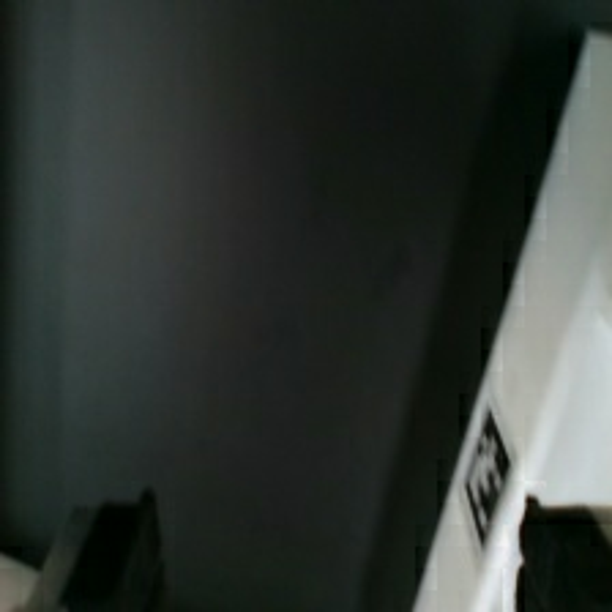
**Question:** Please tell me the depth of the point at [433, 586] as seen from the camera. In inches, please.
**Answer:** approx. 6.7 inches

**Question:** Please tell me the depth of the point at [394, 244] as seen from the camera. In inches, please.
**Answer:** approx. 5.8 inches

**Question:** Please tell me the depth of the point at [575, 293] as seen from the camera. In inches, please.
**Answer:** approx. 4.8 inches

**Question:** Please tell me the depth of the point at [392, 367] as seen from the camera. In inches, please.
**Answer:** approx. 6.2 inches

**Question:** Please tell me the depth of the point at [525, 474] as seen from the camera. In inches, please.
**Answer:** approx. 5.1 inches

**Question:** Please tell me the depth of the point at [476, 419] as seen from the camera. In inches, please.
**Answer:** approx. 6.2 inches

